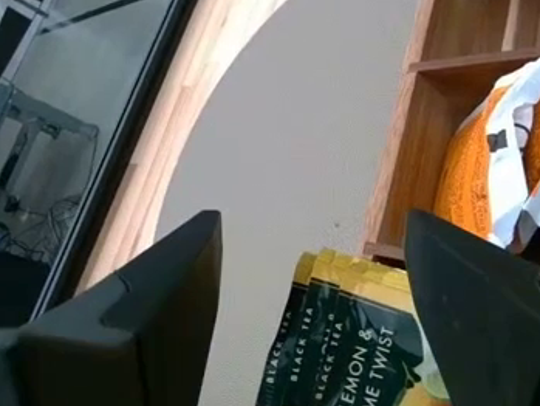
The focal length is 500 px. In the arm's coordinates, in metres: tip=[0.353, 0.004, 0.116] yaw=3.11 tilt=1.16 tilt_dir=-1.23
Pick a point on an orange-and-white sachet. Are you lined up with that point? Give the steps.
Orange-and-white sachet: pixel (520, 144)
Going straight down, the gripper lands at: (511, 359)
Error right in the picture ~ 0.038 m
Error up in the picture ~ 0.042 m
Picture right, in the arm's axes = (cos(yaw), sin(yaw)) = (cos(3.11), sin(3.11)) = (-1.000, 0.032)
Picture up, in the arm's axes = (-sin(yaw), cos(yaw)) = (-0.032, -1.000)
Move = error right * picture right + error up * picture up = 0.038 * (-1.000, 0.032) + 0.042 * (-0.032, -1.000) = (-0.039, -0.041) m
Target = tip + move = (0.353, 0.004) + (-0.039, -0.041) = (0.314, -0.037) m
Distance to move = sqrt((-0.039)**2 + (-0.041)**2) = 0.057 m
Lined up (within 0.02 m)? 0.057 >= 0.02, so no
